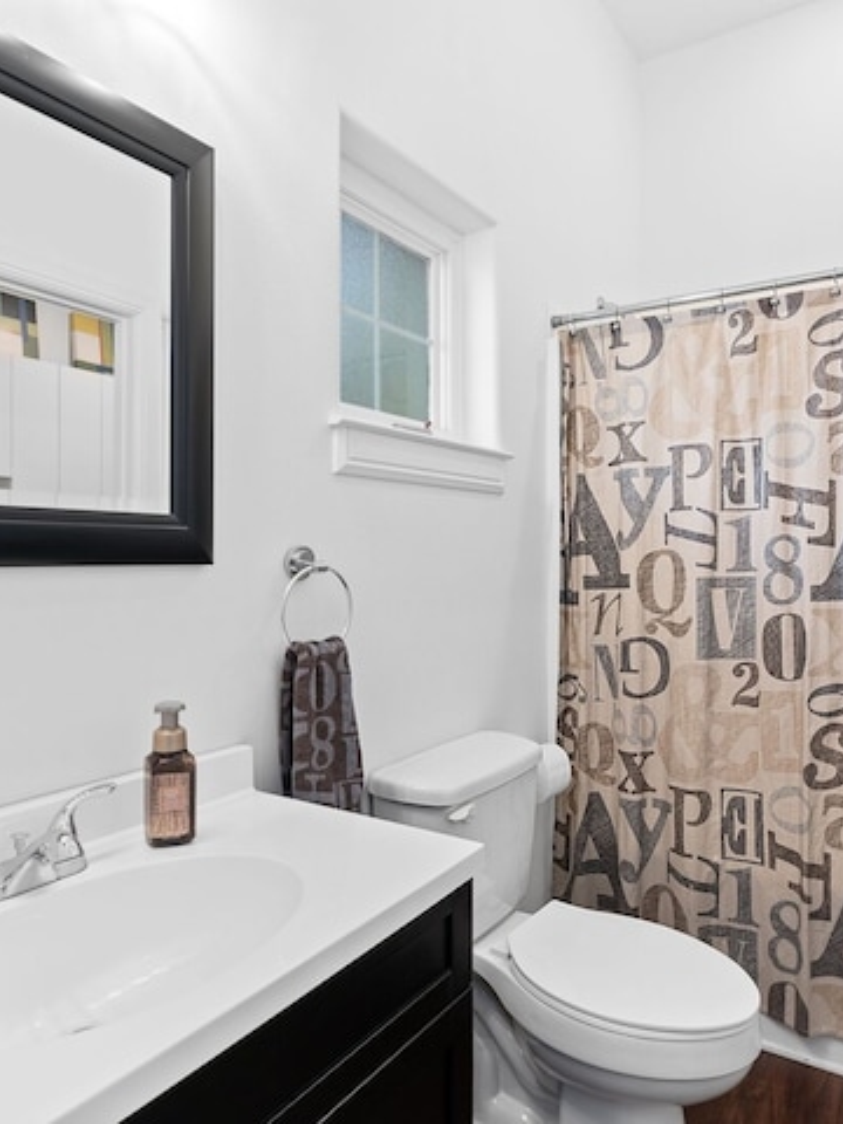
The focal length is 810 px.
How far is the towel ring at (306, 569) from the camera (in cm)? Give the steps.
Endpoints: (291, 547), (291, 642)
Actual size ≈ 16.3 cm
Size in the image = 642 − 547 = 95 px
Distance = focal length × actual size ÷ size in the image = 810 × 16.3 ÷ 95 = 139.0 cm
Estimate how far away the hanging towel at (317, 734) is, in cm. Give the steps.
Endpoints: (318, 640), (323, 805)
Actual size ≈ 27.3 cm
Size in the image = √((323 − 318)² + (805 − 640)²) = 165 px
Distance = focal length × actual size ÷ size in the image = 810 × 27.3 ÷ 165 = 134.0 cm
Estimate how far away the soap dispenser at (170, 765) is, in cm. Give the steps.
Endpoints: (170, 700), (170, 846)
Actual size ≈ 19.2 cm
Size in the image = 846 − 700 = 146 px
Distance = focal length × actual size ÷ size in the image = 810 × 19.2 ÷ 146 = 106.5 cm
